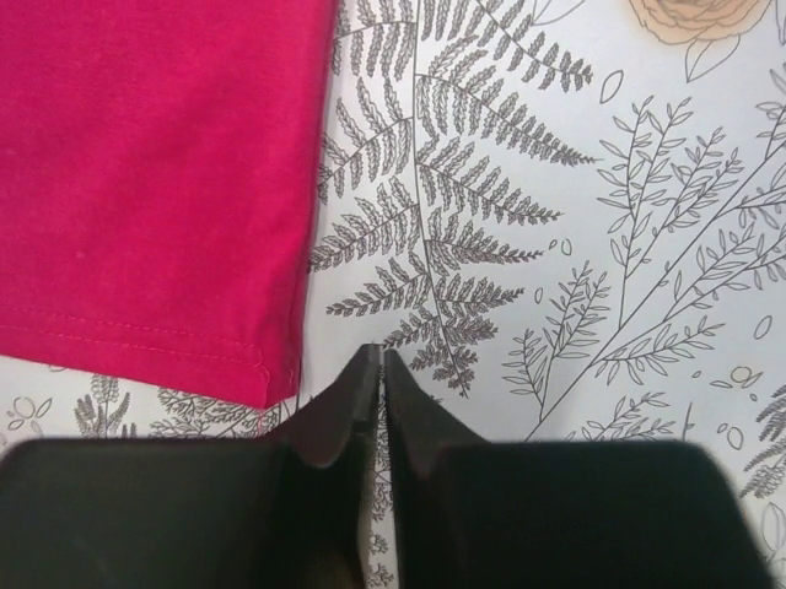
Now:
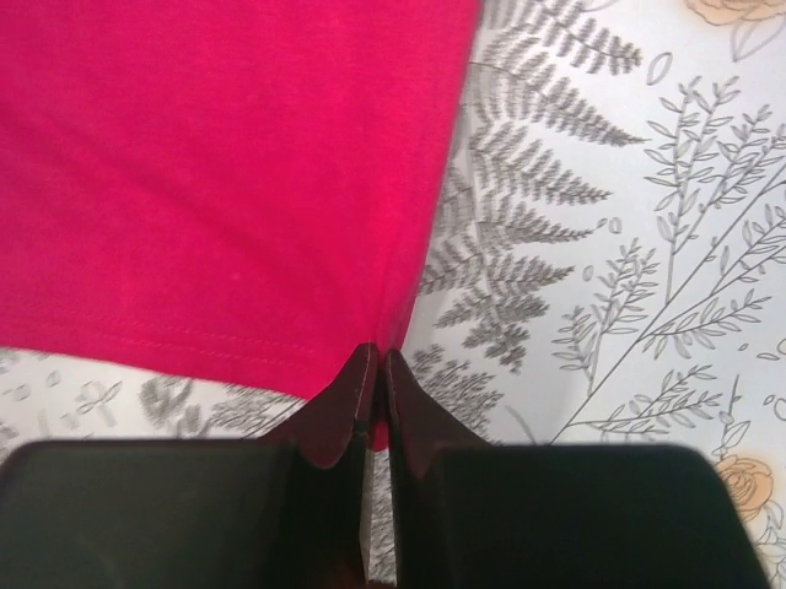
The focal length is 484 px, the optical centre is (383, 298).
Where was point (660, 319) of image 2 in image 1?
[612, 344]
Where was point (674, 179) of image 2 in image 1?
[627, 201]
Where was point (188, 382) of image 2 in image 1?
[124, 398]
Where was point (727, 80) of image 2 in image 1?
[681, 101]
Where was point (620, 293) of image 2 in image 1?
[572, 317]
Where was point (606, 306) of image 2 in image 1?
[557, 329]
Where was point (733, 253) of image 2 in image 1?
[687, 278]
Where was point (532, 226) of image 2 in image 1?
[481, 245]
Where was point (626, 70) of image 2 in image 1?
[578, 87]
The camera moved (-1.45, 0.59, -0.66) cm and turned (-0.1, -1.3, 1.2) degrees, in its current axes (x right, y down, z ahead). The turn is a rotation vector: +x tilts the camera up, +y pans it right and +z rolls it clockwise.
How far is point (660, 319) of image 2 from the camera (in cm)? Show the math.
Same point in image 1: (612, 344)
Lens distortion: small
With the camera's turn undone = (612, 344) rotated by (0.1, 1.3, -1.2) degrees = (626, 339)
Parallax in x = 626 - 660 = -34 px
Pixels from centre = 626 - 383 = 243 px
Depth = (focal length · move right - pixels from centre · move ahead) / parallax = (484 · (-1.45) - 243 · (-0.66)) / (-34) = (-701.8 - (-160.38)) / (-34) = -541.42 / (-34) = 15.9 cm
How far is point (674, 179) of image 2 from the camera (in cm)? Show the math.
Same point in image 1: (627, 201)
Lens distortion: small
With the camera's turn undone = (627, 201) rotated by (0.1, 1.3, -1.2) degrees = (639, 194)
Parallax in x = 639 - 674 = -35 px
Pixels from centre = 639 - 383 = 256 px
Depth = (focal length · move right - pixels from centre · move ahead) / parallax = (484 · (-1.45) - 256 · (-0.66)) / (-35) = (-701.8 - (-168.96)) / (-35) = -532.84 / (-35) = 15.2 cm
